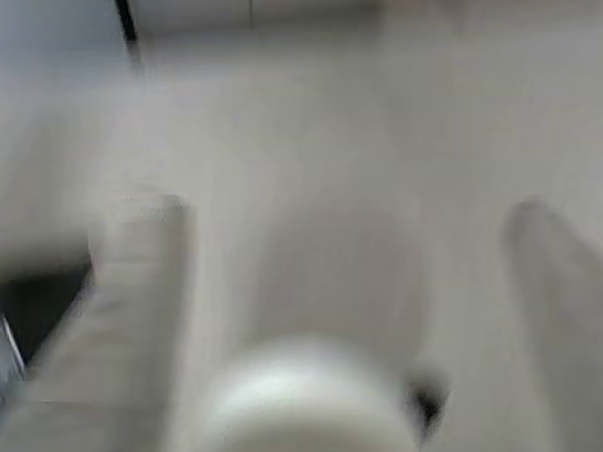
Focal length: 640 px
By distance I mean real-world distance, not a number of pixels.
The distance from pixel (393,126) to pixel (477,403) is 212 mm.
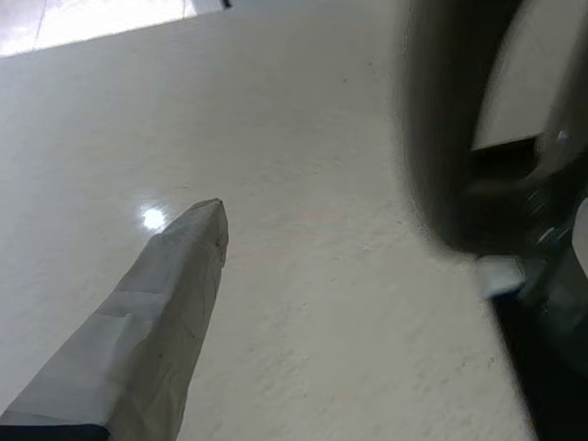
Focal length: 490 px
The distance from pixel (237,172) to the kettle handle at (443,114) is 261 mm.
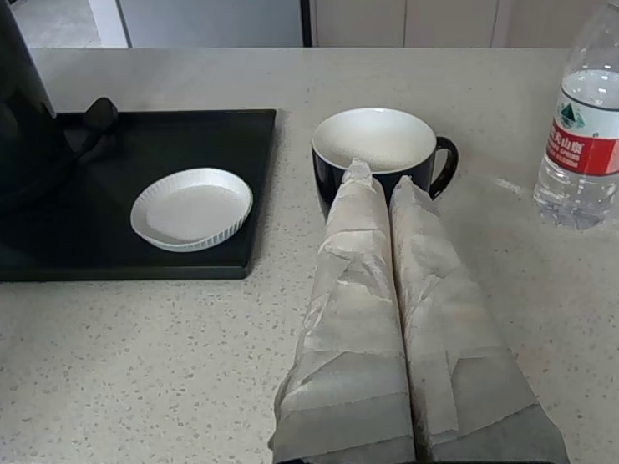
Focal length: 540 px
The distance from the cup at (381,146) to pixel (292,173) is 114 mm.
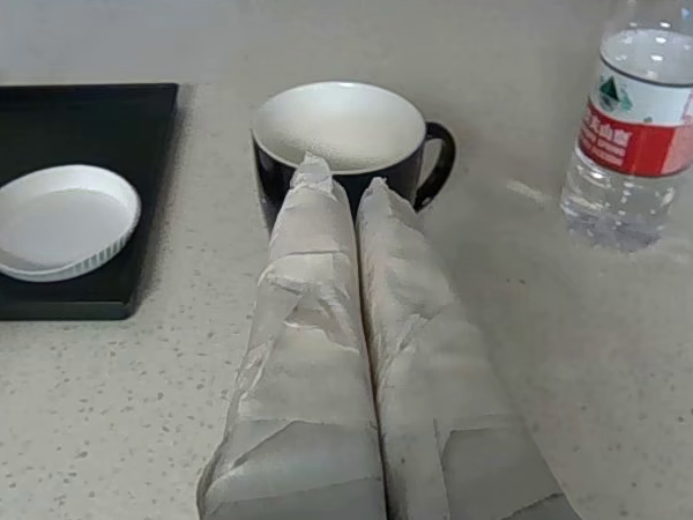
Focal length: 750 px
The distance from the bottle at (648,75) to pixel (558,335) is 139 mm.
